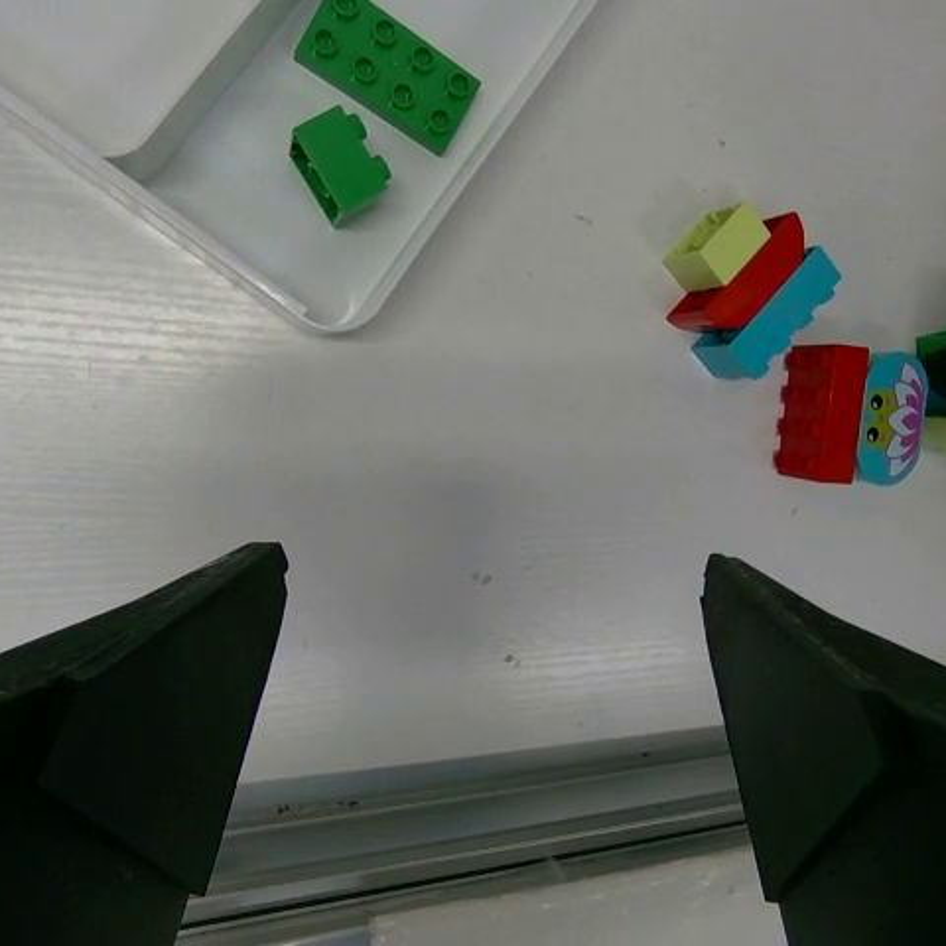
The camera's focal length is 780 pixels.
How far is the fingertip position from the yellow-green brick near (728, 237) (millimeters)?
228 mm

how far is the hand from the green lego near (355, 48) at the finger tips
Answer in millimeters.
226 mm

